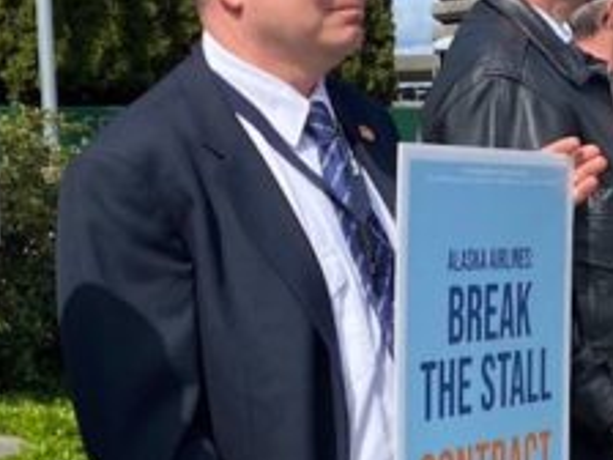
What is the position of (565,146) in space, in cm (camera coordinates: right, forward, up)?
(47, 258, 15)

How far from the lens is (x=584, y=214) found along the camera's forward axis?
9.52ft

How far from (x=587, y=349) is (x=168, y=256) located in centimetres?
113

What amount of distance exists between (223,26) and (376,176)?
35 centimetres

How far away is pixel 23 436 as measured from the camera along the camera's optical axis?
5.59m

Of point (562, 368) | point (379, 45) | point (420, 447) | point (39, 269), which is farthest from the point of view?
point (379, 45)

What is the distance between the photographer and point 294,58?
217cm

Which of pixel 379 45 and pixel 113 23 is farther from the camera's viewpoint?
pixel 379 45

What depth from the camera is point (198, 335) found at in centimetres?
200

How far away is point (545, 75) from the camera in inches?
113

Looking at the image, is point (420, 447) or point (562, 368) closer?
point (420, 447)

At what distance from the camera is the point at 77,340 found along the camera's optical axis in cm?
202

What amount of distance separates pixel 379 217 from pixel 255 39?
0.34 m

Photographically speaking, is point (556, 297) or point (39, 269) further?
point (39, 269)

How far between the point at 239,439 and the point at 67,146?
252 inches

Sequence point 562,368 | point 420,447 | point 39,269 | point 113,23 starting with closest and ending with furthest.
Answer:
1. point 420,447
2. point 562,368
3. point 39,269
4. point 113,23

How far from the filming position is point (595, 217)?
9.53ft

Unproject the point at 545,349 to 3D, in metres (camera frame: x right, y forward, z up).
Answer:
(0.39, 2.30, -0.19)

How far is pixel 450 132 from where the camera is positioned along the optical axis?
2945 millimetres

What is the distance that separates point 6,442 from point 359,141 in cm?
357

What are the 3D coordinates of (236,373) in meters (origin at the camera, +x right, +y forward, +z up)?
(-0.10, 1.99, -0.20)

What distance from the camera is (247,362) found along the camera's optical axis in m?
1.98

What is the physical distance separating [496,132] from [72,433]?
2.88 meters
